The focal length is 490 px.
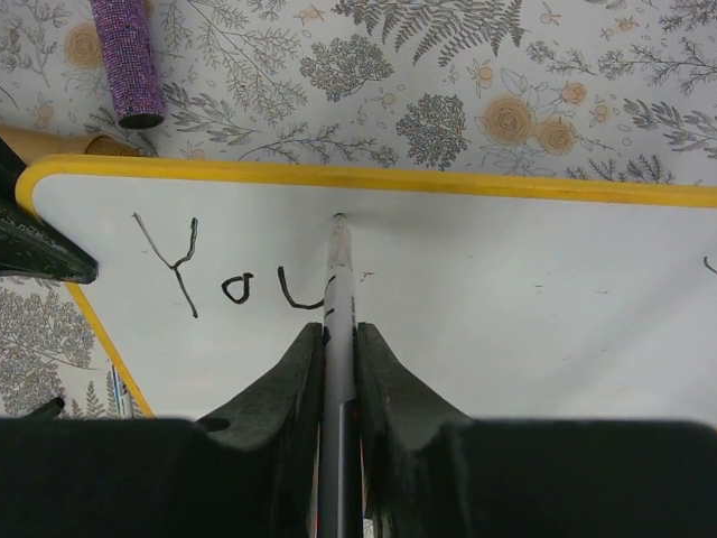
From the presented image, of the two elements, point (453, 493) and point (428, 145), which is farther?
point (428, 145)

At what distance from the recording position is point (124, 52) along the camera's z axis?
366 mm

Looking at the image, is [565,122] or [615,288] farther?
[565,122]

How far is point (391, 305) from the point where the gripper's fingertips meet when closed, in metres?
0.069

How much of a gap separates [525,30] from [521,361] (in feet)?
0.961

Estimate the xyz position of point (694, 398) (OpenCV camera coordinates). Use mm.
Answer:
(176, 68, 257)

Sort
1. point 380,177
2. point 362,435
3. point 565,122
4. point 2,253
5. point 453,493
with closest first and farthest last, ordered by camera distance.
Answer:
point 453,493
point 362,435
point 380,177
point 2,253
point 565,122

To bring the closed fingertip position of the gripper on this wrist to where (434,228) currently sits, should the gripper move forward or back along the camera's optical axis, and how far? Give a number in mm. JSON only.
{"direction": "forward", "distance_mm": 32}

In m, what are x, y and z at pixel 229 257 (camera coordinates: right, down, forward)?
(-0.053, -0.005, 0.198)

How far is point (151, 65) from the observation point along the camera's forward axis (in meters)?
0.380

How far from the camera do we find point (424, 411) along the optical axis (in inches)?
3.16

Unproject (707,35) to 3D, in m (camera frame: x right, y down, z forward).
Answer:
(0.281, -0.188, 0.397)

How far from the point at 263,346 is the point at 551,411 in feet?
0.540

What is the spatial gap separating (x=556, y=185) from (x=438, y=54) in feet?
0.905

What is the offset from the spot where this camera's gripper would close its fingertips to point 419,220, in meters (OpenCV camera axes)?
(0.028, -0.038, 0.029)

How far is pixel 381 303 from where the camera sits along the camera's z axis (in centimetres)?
21.4

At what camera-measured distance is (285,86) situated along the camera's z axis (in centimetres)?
40.0

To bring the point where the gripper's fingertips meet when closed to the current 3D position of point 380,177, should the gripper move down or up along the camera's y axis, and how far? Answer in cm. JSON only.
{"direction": "up", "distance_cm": 5.1}

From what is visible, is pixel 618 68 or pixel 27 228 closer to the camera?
pixel 27 228

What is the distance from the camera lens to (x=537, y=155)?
39.4cm

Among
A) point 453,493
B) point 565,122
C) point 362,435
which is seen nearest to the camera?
point 453,493

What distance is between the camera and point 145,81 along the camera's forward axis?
37.1cm

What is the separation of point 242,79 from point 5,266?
0.863 feet

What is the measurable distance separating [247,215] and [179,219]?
0.027 meters

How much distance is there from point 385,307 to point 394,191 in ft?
0.213

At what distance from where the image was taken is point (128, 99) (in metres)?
0.366

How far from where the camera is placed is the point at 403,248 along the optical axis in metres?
0.189
